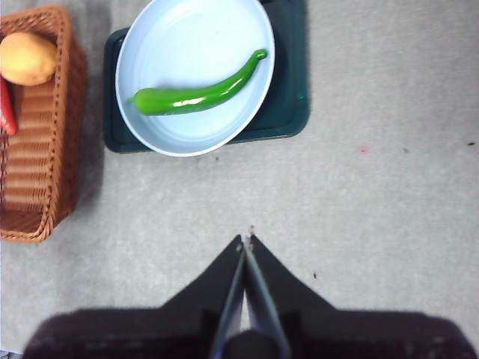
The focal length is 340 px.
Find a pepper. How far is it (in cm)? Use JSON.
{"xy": [196, 96], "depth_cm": 36.6}
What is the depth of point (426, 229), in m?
0.308
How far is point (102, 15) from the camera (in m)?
0.465
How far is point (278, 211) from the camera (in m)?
0.359
